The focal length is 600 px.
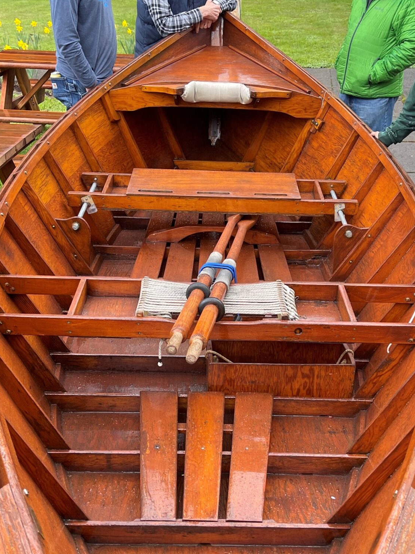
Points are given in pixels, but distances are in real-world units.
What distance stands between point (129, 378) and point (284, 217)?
177 centimetres

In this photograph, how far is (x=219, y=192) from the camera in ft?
11.5

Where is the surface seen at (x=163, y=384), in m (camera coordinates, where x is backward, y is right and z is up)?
(-3.03, -0.22, -0.55)

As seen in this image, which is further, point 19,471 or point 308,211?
point 308,211

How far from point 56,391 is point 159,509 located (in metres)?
0.84

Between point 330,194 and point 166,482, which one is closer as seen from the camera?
point 166,482

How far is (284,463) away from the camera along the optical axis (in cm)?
250

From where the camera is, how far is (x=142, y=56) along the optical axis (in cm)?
440

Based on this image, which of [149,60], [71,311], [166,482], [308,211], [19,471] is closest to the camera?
[19,471]

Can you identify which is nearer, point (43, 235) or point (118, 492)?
point (118, 492)

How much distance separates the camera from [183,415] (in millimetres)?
2843

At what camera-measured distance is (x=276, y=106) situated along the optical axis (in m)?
4.31

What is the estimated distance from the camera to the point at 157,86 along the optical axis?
424 centimetres

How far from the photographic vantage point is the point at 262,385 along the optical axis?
9.44 ft

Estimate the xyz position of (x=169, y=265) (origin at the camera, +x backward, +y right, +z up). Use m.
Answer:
(-3.54, -0.22, 0.06)

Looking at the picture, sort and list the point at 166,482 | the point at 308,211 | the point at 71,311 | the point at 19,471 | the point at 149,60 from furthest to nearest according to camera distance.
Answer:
1. the point at 149,60
2. the point at 308,211
3. the point at 71,311
4. the point at 166,482
5. the point at 19,471

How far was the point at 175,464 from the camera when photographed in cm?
248

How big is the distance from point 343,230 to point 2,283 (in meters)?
1.97

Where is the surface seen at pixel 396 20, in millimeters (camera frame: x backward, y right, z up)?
(-4260, 1305, 1760)

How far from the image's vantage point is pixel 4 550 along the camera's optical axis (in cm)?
154

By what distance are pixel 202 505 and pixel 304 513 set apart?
43 cm

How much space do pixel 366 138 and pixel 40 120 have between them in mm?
3142

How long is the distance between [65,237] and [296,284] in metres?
1.39
